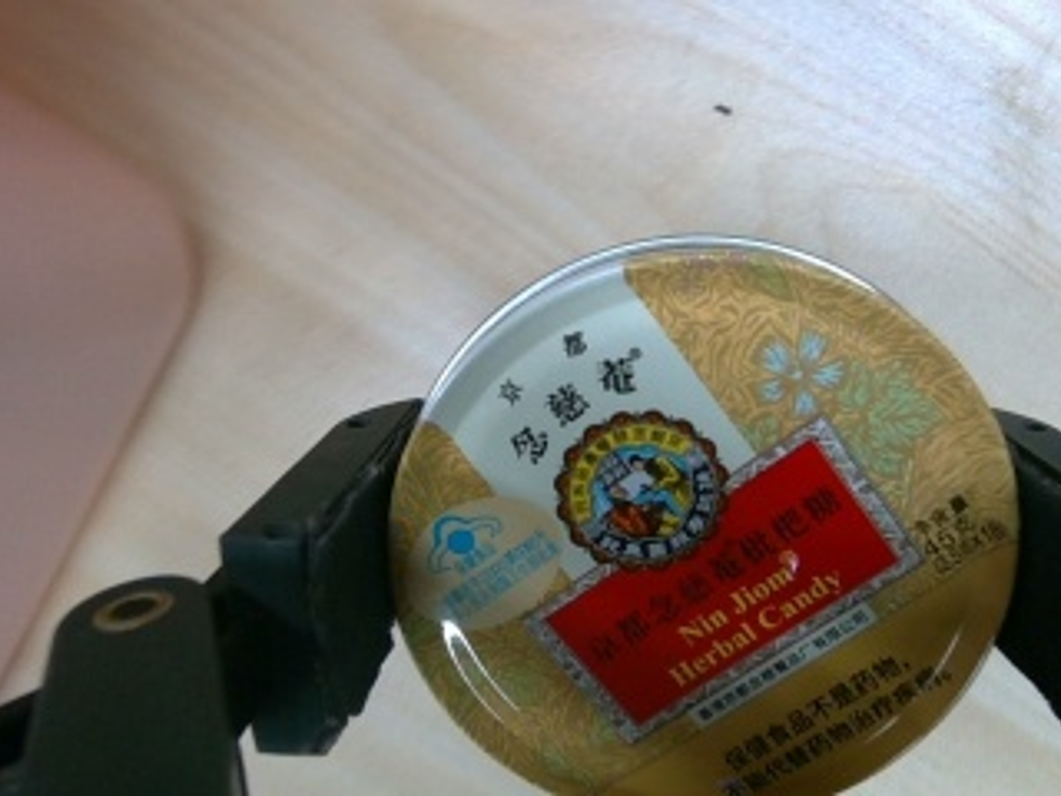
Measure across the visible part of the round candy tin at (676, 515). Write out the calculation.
Real span ≈ 6.6 cm
Opposite edges: (392, 515), (1016, 515)
Span in the image = 1016 − 392 = 624 px
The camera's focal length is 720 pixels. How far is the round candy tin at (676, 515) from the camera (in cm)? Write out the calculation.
Distance from the camera = focal length × real span / span in the image = 720 × 6.6 / 624 = 7.6 cm
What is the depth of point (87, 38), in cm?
13.4
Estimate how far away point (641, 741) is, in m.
0.079
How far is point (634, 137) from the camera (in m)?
0.135
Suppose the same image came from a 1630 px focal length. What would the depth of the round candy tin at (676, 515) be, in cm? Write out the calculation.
Distance from the camera = focal length × real span / span in the image = 1630 × 6.6 / 624 = 17.2 cm
